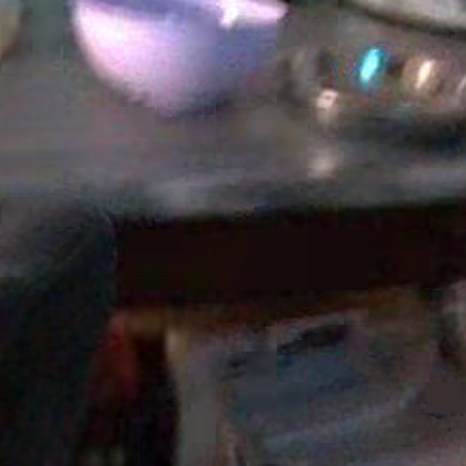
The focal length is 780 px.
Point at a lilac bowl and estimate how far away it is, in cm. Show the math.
Pixel: (178, 46)
Endpoints: (81, 48), (274, 48)
Size in the image = 274 − 81 = 193 px
Real size ≈ 12.3 cm
Distance = focal length × real size / size in the image = 780 × 12.3 / 193 = 49.7 cm
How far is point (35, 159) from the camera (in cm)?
41.2
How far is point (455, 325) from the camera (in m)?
1.111
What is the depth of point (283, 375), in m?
0.999
